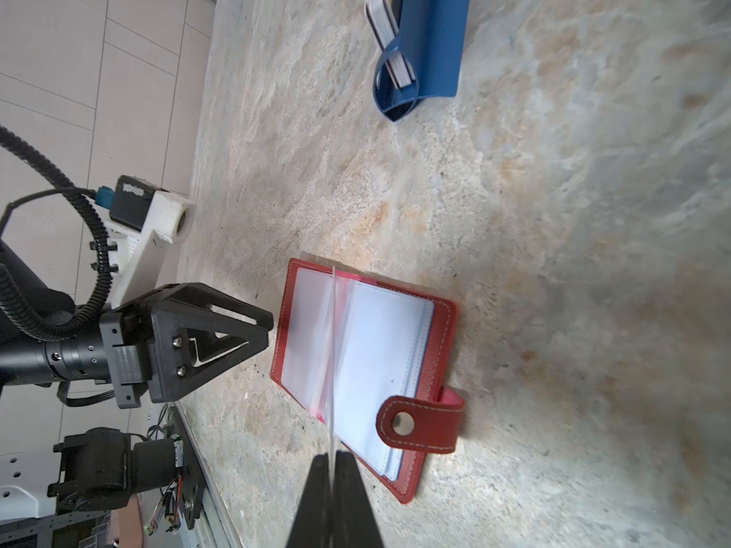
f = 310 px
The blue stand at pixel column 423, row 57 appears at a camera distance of 7.2 inches.
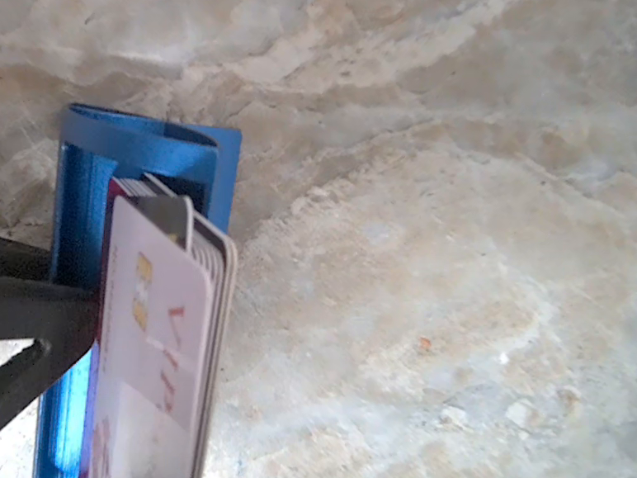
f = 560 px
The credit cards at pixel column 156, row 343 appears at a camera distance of 3.6 inches.
